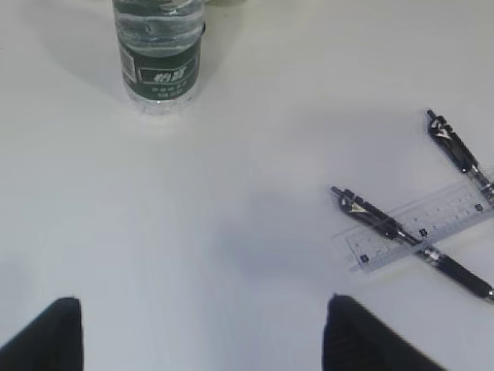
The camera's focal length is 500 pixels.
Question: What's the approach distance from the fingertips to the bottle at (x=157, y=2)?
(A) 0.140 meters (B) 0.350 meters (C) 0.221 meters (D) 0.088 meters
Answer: C

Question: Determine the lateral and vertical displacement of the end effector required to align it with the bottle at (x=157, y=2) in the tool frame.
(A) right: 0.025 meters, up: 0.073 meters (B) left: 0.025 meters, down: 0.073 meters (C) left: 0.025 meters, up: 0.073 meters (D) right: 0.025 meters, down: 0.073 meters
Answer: C

